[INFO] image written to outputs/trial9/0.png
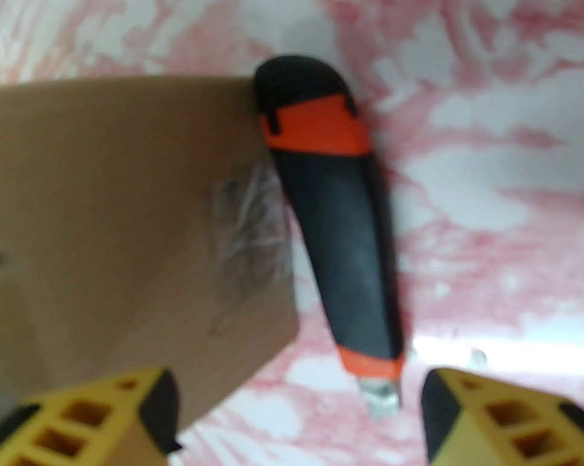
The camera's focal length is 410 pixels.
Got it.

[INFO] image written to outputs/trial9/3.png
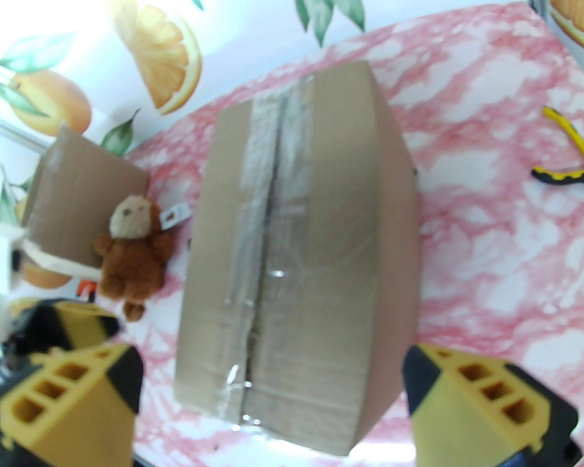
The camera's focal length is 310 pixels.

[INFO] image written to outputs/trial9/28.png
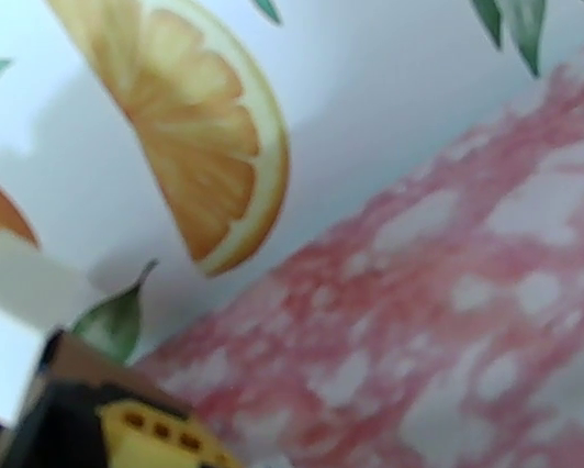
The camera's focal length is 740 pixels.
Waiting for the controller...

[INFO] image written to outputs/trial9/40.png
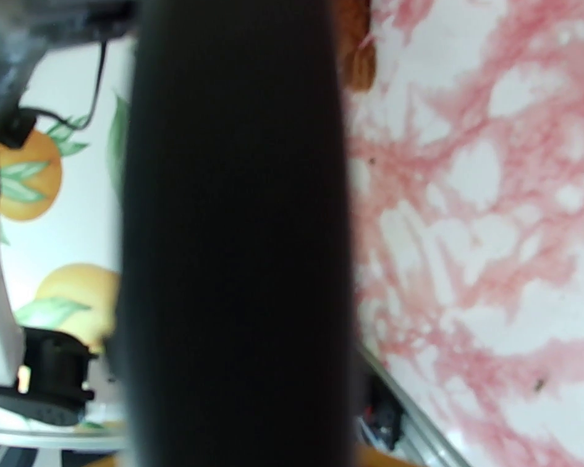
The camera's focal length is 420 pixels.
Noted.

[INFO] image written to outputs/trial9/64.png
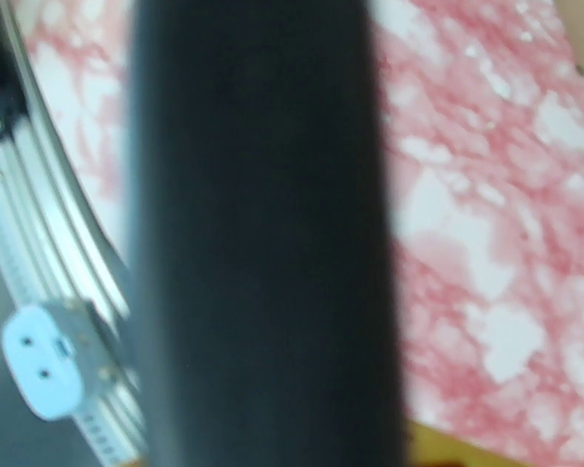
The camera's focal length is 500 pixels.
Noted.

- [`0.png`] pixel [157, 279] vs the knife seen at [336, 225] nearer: Pixel [157, 279].
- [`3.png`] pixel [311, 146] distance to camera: 7 in.
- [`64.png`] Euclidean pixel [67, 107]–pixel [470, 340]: 14 in.
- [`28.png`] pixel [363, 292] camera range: 22 in.
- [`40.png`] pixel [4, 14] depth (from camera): 4 in.
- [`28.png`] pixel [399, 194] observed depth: 23 in.
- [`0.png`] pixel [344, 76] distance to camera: 6 in.
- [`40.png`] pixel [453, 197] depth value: 11 in.
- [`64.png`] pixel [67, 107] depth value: 15 in.
